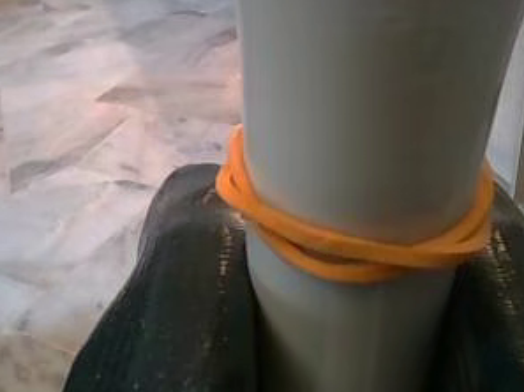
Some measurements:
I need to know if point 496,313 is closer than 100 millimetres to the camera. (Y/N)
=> Y.
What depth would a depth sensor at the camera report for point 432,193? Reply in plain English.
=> Close to 61 millimetres.
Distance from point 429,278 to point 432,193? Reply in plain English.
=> Straight line: 9 millimetres.
